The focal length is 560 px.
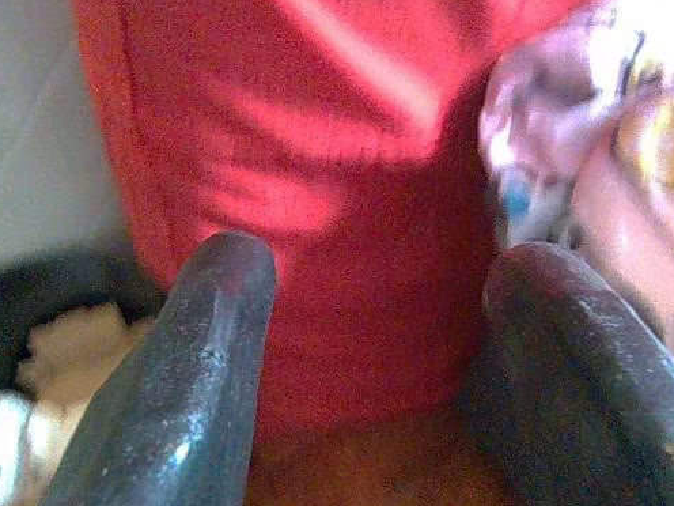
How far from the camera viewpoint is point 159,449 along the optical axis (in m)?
0.055

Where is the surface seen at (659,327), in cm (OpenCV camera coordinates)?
(21.5, 4.9, 36.1)

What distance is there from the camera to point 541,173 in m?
0.415

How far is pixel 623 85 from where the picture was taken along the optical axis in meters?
0.409

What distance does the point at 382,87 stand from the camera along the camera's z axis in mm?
369

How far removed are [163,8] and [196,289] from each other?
258mm

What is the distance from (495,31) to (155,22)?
23.9cm

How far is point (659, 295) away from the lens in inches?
14.13

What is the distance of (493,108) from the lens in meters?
0.438

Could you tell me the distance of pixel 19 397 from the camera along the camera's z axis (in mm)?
587

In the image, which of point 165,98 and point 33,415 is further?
point 33,415

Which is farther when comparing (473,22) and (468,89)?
(468,89)

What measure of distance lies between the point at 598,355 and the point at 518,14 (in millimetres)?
385

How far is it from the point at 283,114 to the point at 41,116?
0.770 ft

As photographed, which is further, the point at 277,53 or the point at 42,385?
the point at 42,385

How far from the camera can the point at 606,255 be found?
0.374 meters

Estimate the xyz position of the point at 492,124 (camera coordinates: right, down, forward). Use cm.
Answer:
(12.5, -10.4, 43.7)

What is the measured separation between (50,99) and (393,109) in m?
0.285

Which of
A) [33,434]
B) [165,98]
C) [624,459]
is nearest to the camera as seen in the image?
[624,459]

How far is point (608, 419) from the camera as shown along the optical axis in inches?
2.45

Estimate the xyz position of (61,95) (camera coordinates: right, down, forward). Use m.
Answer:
(-0.230, -0.131, 0.451)

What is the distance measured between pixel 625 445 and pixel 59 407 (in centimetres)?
63.0

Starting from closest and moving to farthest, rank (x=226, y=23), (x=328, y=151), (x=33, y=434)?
(x=226, y=23)
(x=328, y=151)
(x=33, y=434)
